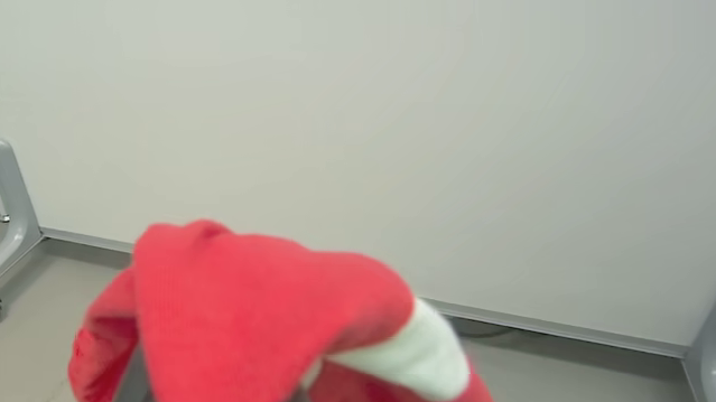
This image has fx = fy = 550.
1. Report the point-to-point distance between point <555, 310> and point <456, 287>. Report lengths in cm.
A string stretched from point <555, 310> to point <456, 287> would measure 11.4 cm.
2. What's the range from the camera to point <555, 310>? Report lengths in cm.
From the lens, point <555, 310> is about 72.3 cm away.
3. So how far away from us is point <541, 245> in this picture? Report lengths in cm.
Point <541, 245> lies at roughly 67.7 cm from the camera.
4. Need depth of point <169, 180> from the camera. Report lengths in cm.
The camera depth at point <169, 180> is 72.2 cm.
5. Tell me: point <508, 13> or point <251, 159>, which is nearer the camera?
Comparing how far point <508, 13> and point <251, 159> are from the camera, the nearer is point <508, 13>.
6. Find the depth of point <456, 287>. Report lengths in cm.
The estimated depth of point <456, 287> from the camera is 73.1 cm.
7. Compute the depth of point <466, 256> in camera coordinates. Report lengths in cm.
Seen from the camera, point <466, 256> lies at a depth of 70.3 cm.
